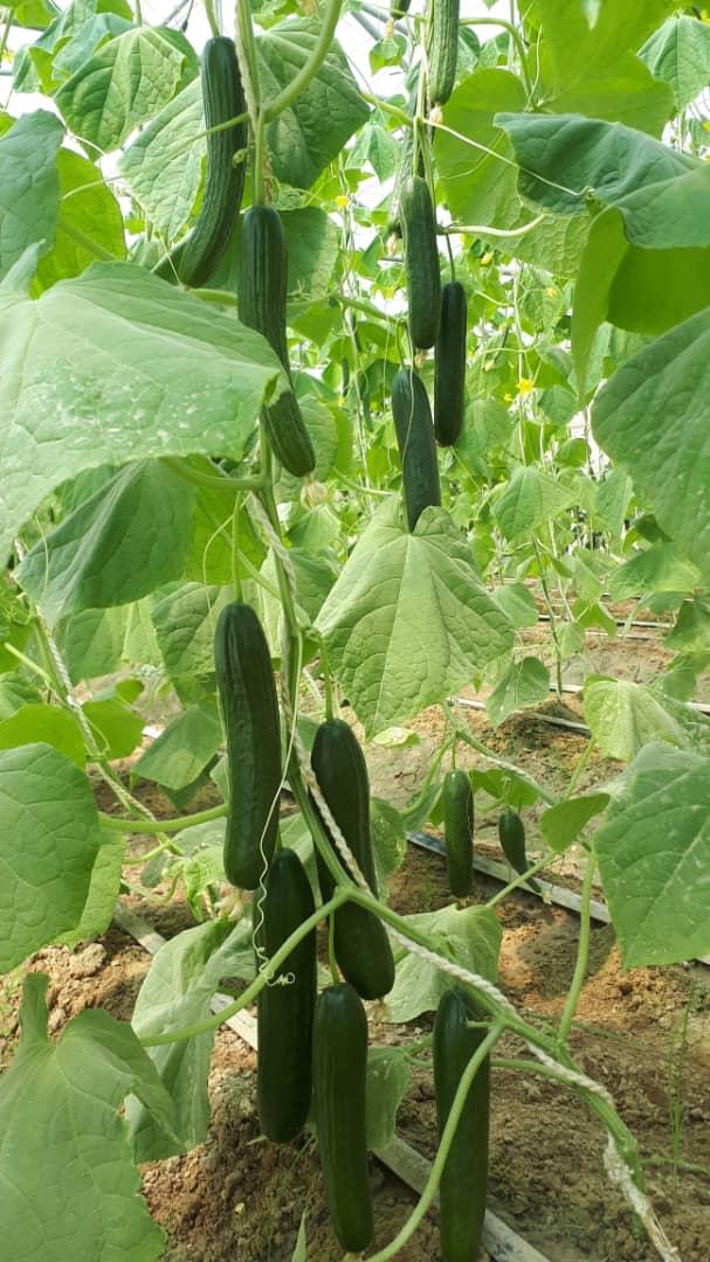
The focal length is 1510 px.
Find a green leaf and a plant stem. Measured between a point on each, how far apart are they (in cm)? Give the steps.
Green leaf: at (177, 1011), depth ~ 93.9 cm
Plant stem: at (257, 979), depth ~ 77.8 cm
Offset in the image plane ~ 8.3 cm
Depth offset = 93.9 - 77.8 = 16.1 cm
Straight-line distance = sqrt(offset in the image plane**2 + depth offset**2) = sqrt(8.3**2 + 16.1**2) = 18.1 cm
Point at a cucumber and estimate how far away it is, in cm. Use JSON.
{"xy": [287, 1004], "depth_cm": 84.0}
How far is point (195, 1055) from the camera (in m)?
0.93
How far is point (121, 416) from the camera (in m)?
0.57
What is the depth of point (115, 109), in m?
1.05
